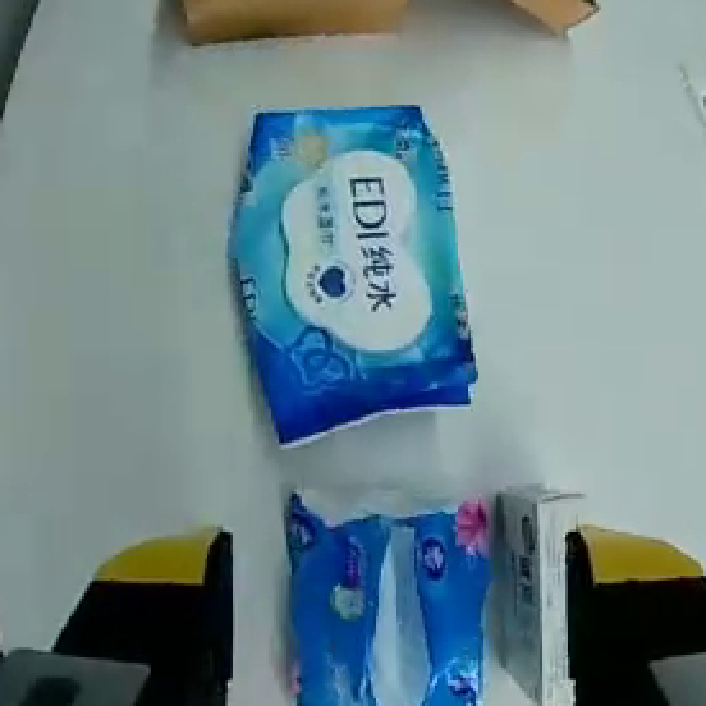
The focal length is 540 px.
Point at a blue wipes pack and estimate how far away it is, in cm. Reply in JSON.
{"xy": [341, 226], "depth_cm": 28.2}
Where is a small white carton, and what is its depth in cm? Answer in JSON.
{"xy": [535, 515], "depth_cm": 23.7}
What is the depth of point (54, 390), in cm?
27.3
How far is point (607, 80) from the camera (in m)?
0.392
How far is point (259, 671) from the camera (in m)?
0.247
